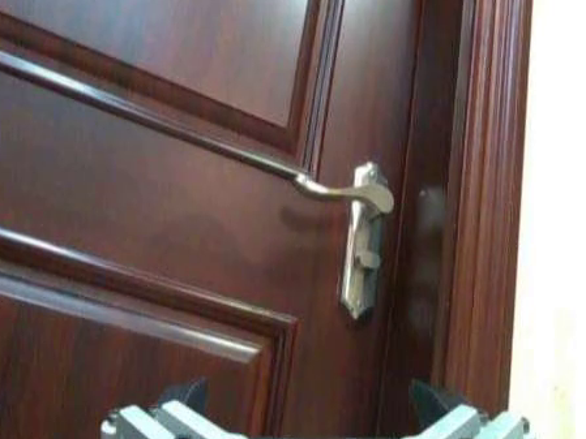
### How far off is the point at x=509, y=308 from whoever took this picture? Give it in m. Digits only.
0.428

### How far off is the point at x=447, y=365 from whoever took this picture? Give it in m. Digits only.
0.416

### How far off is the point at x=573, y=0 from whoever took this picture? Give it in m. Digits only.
0.559

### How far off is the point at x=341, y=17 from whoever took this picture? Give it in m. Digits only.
0.572

